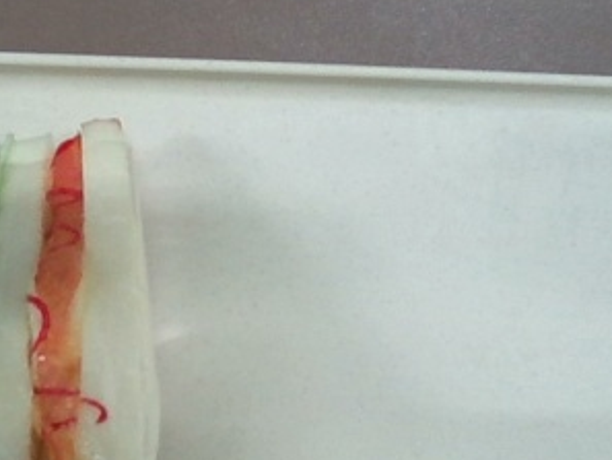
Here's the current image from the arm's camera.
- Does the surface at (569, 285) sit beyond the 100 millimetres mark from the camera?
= yes
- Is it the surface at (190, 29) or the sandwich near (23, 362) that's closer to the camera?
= sandwich near (23, 362)
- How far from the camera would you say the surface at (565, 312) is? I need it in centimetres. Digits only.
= 26.3
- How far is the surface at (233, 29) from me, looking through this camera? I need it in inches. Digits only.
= 9.6
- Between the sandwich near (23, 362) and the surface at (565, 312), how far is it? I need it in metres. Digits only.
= 0.176
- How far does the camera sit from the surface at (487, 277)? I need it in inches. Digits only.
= 10.2
